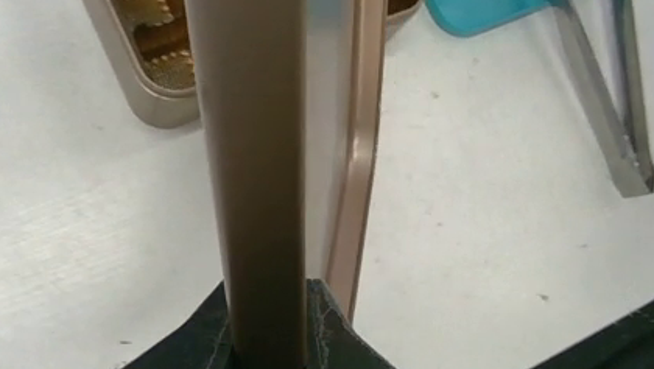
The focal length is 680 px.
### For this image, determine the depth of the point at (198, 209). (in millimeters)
The point at (198, 209) sits about 400 mm away.

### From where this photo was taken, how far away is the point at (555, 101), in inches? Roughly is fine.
I'd estimate 20 in.

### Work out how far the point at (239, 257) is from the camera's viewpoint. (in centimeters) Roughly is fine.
It's roughly 9 cm from the lens.

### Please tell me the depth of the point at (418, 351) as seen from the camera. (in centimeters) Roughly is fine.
Roughly 42 cm from the viewpoint.

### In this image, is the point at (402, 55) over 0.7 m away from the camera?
no

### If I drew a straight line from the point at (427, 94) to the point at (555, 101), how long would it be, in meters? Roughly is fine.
Roughly 0.10 m.

